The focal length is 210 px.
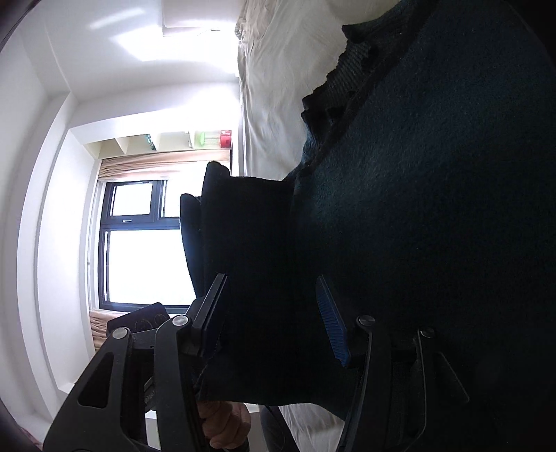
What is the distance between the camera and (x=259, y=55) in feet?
1.443

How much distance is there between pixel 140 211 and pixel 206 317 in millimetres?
2818

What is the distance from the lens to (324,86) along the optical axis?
0.496 ft

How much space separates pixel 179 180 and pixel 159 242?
0.830m

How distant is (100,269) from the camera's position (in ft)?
6.781

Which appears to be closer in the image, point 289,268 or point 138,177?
point 289,268

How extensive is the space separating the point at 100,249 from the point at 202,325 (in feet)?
9.909

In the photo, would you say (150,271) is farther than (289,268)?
Yes

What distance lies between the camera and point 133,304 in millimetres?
2120

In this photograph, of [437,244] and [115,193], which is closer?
[437,244]

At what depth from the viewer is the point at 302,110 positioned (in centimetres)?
19.9

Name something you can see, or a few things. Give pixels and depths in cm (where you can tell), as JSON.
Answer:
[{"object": "garment", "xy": [417, 209], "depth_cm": 8.7}, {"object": "window", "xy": [139, 243]}]

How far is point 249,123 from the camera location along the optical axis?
1.797 feet

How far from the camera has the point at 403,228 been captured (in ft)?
0.314

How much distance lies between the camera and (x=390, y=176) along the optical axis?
0.334ft

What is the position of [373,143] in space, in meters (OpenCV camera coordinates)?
(0.059, -0.046, 0.110)

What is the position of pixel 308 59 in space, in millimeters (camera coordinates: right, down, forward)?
(36, -164, 169)

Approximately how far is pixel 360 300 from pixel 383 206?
2.27 inches
